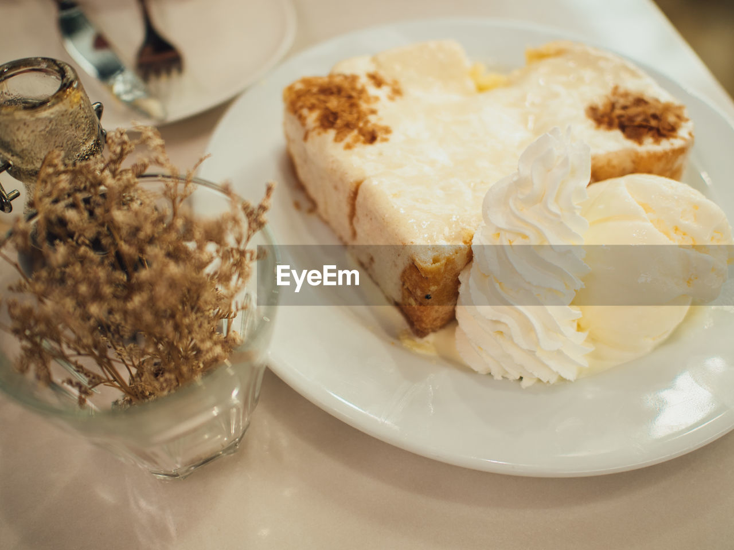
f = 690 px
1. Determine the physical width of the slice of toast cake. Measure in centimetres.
11.8 cm
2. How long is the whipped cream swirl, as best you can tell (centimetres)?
6.7 cm
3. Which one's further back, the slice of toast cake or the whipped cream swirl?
the slice of toast cake
